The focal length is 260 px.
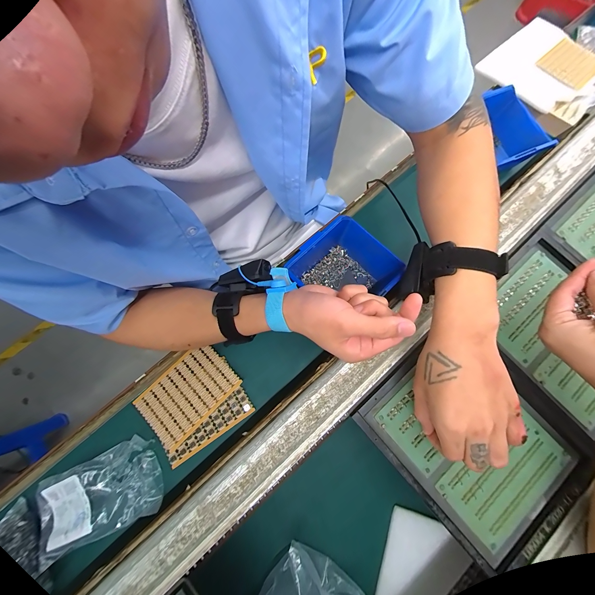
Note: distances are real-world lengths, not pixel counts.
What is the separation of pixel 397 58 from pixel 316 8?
8.2 centimetres

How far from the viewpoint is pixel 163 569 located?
0.26 metres

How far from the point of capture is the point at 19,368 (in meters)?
1.12

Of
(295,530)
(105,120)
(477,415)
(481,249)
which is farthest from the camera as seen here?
(295,530)

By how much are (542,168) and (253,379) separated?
1.703ft

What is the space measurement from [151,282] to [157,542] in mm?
268

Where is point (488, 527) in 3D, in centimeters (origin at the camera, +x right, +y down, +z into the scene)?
(20.8, 25.0, 28.1)

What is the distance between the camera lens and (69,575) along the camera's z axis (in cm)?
30.5

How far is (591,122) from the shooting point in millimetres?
393

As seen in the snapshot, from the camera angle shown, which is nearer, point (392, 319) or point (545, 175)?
point (392, 319)

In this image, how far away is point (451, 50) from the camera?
0.705 feet

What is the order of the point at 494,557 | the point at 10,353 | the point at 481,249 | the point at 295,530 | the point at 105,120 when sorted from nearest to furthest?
the point at 105,120 < the point at 481,249 < the point at 494,557 < the point at 295,530 < the point at 10,353

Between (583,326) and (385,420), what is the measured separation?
210mm

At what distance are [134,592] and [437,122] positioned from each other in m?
0.56

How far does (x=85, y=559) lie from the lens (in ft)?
0.99

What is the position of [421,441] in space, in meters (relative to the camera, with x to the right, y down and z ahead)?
(0.144, 0.167, 0.300)

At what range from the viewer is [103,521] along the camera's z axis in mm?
312

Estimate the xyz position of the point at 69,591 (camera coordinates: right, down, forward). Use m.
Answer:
(-0.259, 0.334, 0.293)

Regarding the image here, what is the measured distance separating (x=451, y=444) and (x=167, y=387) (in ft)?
1.13

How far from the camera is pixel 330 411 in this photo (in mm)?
296

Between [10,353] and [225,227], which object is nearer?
[225,227]

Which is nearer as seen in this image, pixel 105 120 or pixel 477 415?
pixel 105 120

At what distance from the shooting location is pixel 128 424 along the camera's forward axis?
0.44m
